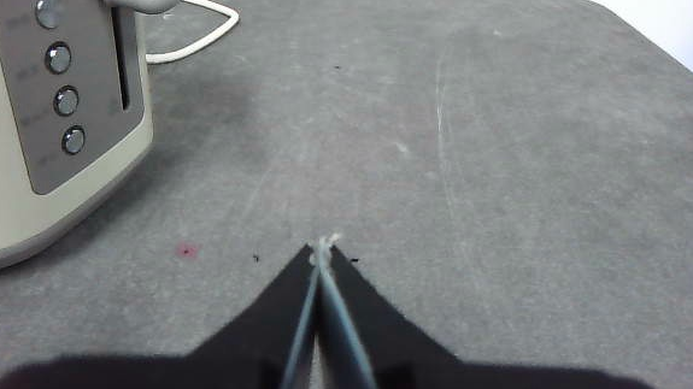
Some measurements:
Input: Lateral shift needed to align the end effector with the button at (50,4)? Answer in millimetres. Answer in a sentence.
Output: The off-center distance of the button at (50,4) from the gripper centerline is 112 millimetres to the left.
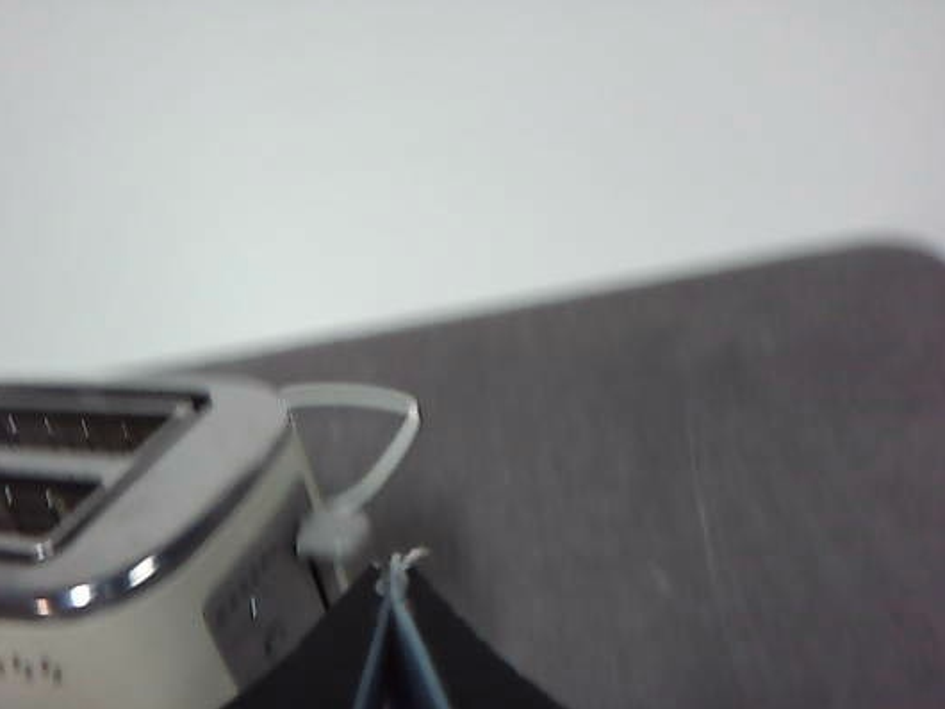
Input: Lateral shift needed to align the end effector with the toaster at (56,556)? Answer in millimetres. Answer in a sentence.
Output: The off-center distance of the toaster at (56,556) from the gripper centerline is 126 millimetres to the left.
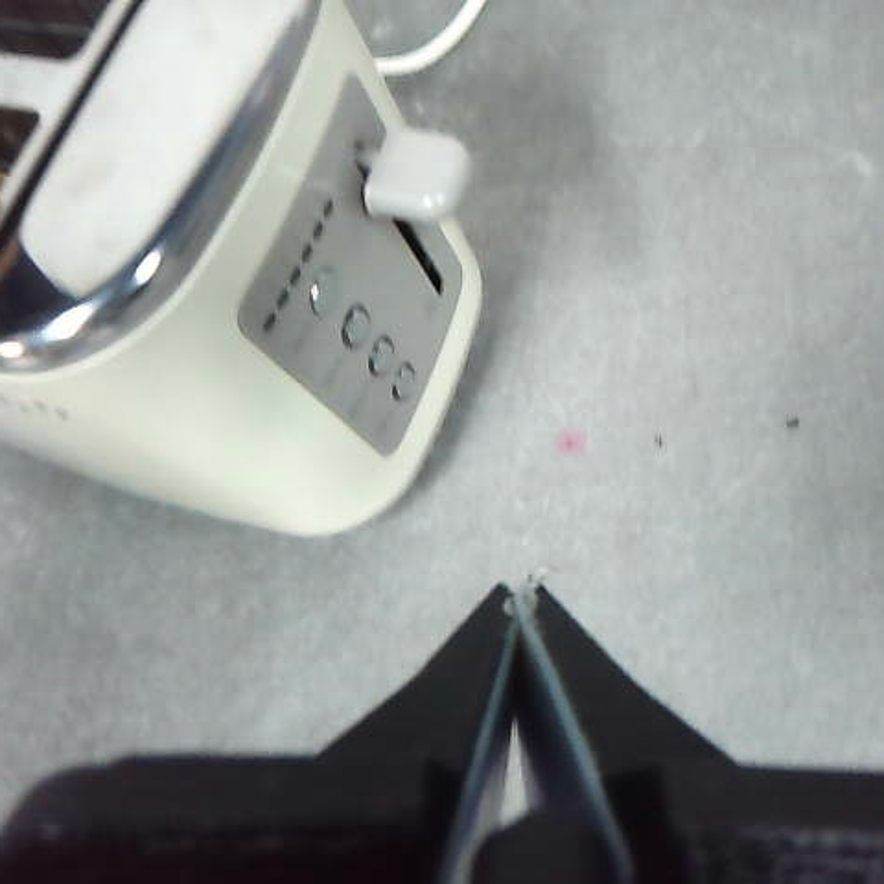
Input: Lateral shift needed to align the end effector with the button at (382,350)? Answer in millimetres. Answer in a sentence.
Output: The off-center distance of the button at (382,350) from the gripper centerline is 51 millimetres to the left.
